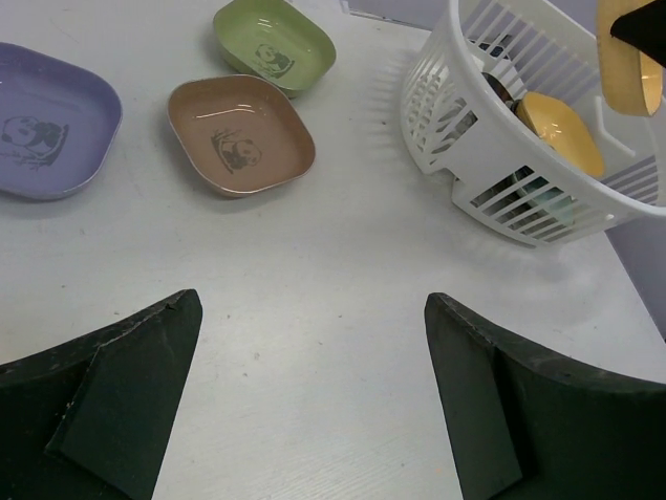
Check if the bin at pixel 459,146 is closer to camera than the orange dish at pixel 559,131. Yep
